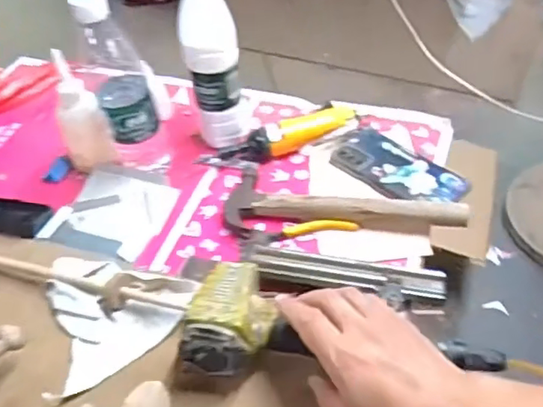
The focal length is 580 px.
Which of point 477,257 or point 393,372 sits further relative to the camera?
point 477,257

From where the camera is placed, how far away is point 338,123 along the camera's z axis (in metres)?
0.720

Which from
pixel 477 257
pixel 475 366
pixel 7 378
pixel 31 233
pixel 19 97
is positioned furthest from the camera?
pixel 477 257

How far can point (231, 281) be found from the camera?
522 millimetres

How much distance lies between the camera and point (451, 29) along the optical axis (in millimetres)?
1649

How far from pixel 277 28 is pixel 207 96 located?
1500mm

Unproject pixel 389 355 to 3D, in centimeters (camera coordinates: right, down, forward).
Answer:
(8.5, 10.9, 40.0)

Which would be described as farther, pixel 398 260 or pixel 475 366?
pixel 398 260

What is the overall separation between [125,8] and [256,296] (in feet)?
6.606

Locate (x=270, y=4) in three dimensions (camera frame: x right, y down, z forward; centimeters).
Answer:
(-0.2, -69.7, 209.5)

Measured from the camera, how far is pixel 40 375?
554 millimetres

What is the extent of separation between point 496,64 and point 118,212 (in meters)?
1.254

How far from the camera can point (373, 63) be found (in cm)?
200.5

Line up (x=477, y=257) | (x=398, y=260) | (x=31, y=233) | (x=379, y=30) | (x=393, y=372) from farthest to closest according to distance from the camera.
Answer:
(x=379, y=30)
(x=477, y=257)
(x=31, y=233)
(x=398, y=260)
(x=393, y=372)

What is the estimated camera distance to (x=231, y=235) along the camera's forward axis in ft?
2.151

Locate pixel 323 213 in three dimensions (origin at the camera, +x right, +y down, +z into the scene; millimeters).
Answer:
(58, 12, 634)

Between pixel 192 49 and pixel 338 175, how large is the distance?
0.220 m

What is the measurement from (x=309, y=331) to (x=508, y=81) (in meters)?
1.365

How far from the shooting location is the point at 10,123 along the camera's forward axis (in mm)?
838

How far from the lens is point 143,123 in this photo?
669 mm

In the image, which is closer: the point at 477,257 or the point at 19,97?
the point at 19,97

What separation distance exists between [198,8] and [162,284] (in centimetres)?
29.6

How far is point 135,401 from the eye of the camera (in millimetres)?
490
